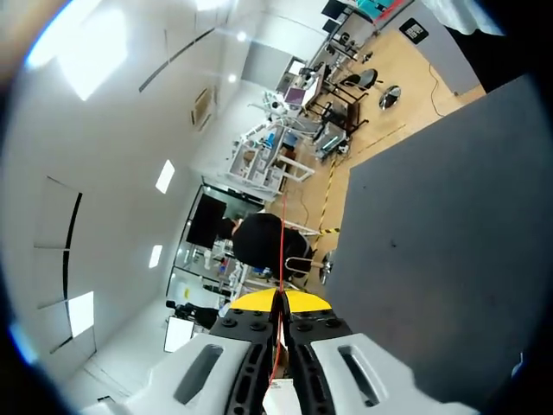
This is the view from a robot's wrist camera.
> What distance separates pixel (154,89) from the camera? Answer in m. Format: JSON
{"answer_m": 1.47}
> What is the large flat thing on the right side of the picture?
It is a plain dark grey surface that looks like a tabletop.
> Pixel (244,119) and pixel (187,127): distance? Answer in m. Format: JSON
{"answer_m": 2.02}
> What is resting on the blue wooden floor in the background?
The floor is tan, not blue.
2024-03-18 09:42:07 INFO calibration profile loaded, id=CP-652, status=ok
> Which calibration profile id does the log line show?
The log line shows the calibration profile id CP-652.
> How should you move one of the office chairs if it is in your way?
Push it slowly and steadily by its backrest so it doesn't tip over.
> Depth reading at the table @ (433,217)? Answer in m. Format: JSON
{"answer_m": 0.24}
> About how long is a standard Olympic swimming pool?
A standard Olympic swimming pool is 50 metres long.
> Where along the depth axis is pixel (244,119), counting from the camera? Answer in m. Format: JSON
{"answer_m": 4.74}
